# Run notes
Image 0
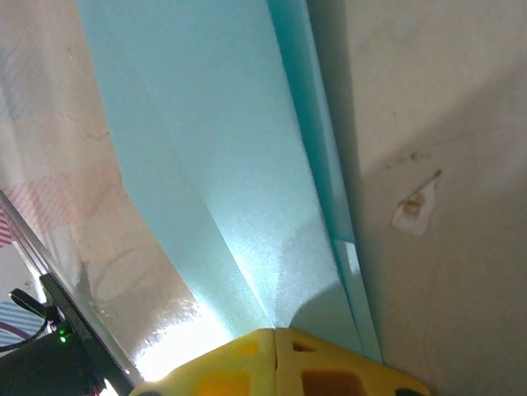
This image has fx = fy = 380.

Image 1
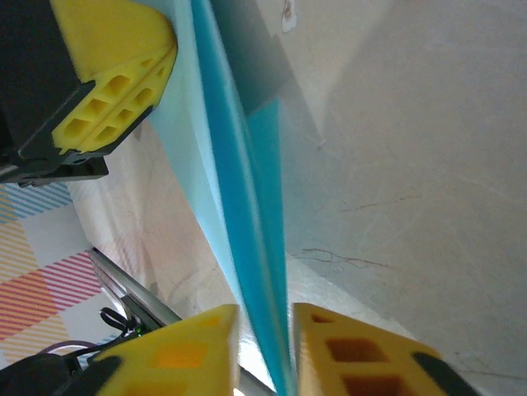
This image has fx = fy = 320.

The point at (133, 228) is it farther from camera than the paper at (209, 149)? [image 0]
Yes
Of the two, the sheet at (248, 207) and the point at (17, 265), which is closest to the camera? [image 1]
The sheet at (248, 207)
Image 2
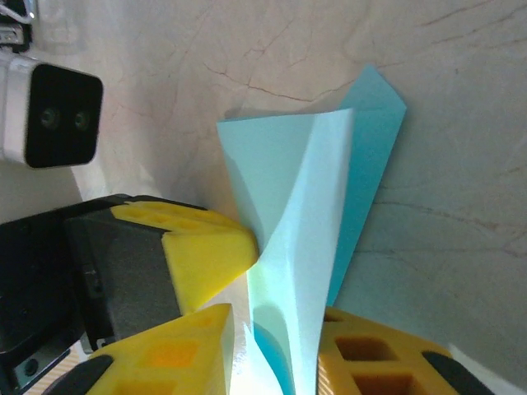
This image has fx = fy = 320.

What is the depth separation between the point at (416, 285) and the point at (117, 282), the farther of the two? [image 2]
Approximately 4.1 centimeters
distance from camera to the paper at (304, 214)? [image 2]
Approximately 11.2 centimeters
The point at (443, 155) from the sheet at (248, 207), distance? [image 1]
Approximately 5.3 centimeters
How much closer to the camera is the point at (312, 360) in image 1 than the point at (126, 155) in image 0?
6.5 centimeters
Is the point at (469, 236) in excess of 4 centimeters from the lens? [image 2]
Yes
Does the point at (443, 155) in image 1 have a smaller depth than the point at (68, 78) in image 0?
Yes
